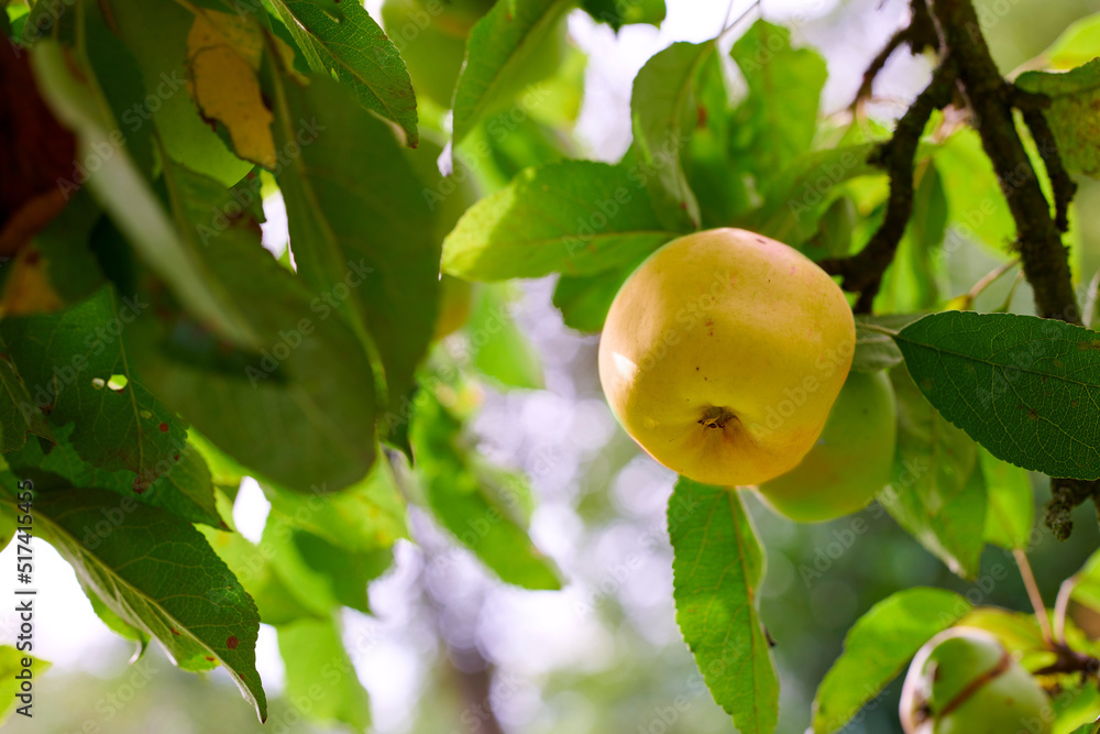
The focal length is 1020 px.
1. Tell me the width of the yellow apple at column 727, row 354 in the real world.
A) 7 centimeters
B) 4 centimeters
A
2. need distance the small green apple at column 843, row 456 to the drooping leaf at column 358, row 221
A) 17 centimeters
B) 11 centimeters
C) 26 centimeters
A
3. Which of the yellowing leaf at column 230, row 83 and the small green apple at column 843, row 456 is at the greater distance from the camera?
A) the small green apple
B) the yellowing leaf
A
